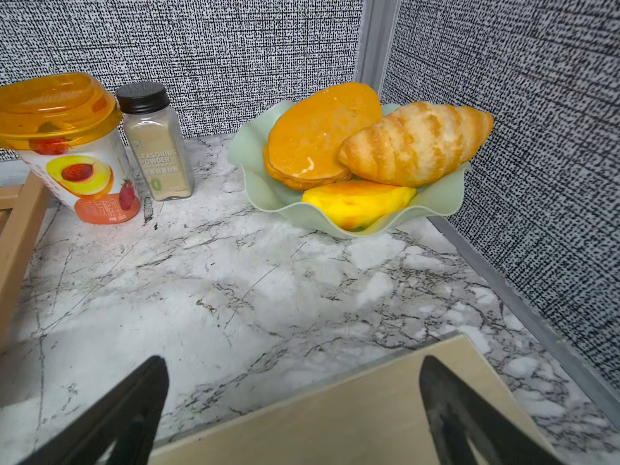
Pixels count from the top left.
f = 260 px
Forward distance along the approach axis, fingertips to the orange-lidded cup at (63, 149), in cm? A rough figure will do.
15 centimeters
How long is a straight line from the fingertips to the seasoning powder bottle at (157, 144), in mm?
245 millimeters
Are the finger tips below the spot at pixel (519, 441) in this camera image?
nope
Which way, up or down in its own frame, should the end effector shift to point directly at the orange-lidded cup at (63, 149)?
up
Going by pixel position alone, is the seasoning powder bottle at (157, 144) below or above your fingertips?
above
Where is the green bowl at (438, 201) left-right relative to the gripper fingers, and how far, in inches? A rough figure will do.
right: 5 inches
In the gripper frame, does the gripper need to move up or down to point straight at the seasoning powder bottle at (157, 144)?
up
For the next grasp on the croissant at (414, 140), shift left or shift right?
right
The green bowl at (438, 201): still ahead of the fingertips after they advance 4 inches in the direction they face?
yep
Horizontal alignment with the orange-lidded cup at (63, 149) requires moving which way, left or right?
left
